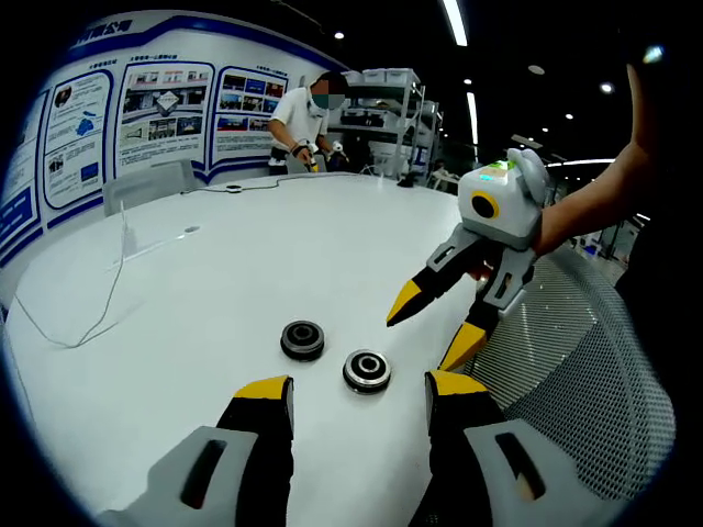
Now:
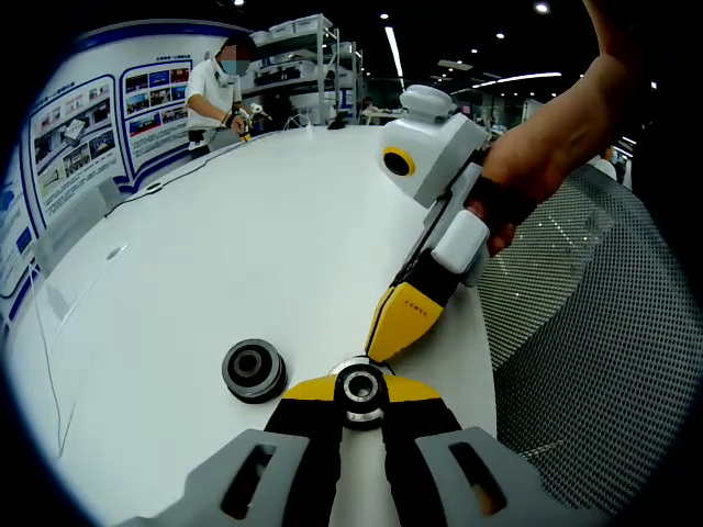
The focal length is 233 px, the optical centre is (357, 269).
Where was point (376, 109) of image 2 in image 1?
[446, 173]
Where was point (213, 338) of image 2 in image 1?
[276, 315]
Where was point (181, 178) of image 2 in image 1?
[260, 189]
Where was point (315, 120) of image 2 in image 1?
[388, 171]
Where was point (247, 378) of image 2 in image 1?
[299, 340]
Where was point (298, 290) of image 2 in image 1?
[345, 304]
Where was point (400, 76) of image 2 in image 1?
[475, 143]
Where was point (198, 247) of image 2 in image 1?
[274, 253]
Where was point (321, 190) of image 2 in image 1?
[379, 241]
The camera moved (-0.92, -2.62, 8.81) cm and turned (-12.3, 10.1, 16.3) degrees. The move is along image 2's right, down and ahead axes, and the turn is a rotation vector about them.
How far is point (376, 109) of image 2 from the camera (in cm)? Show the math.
Match in image 1: (446, 173)
Lens distortion: too large to triangulate
Depth by eye: about 442.3 cm
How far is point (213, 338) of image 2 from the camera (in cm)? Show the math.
Match in image 1: (276, 315)
Lens distortion: too large to triangulate
Depth by eye: about 16.1 cm
